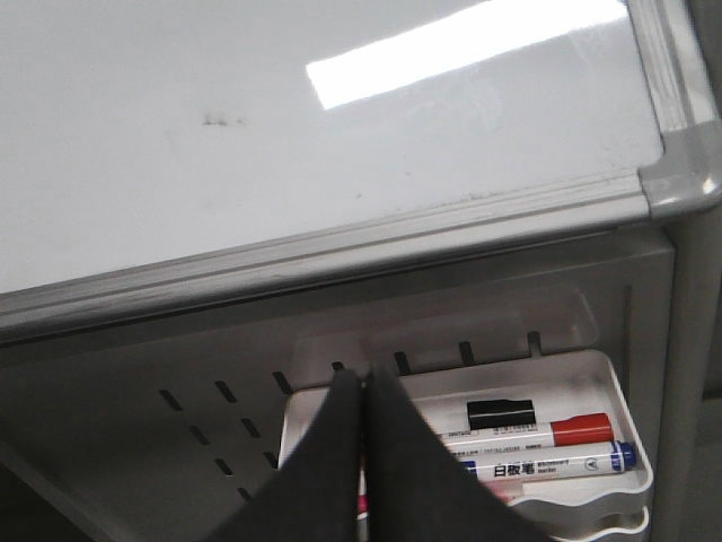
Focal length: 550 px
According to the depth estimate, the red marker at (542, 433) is 312 millimetres from the camera.
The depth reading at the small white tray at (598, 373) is 326 millimetres.
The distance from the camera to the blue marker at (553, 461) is 299 millimetres.
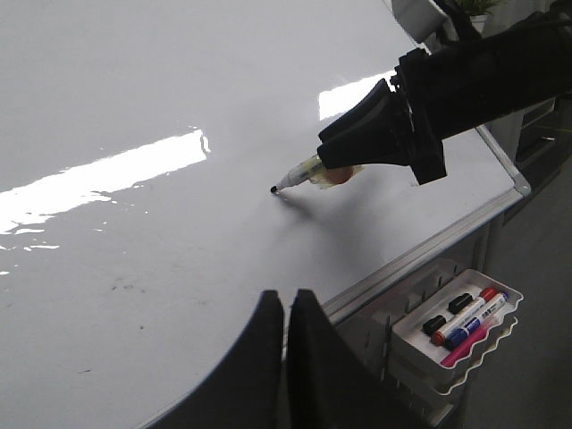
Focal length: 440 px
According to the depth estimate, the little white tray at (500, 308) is 613 millimetres from the camera.
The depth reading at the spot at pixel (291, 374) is 94 millimetres.
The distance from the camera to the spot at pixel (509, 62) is 289 millimetres.
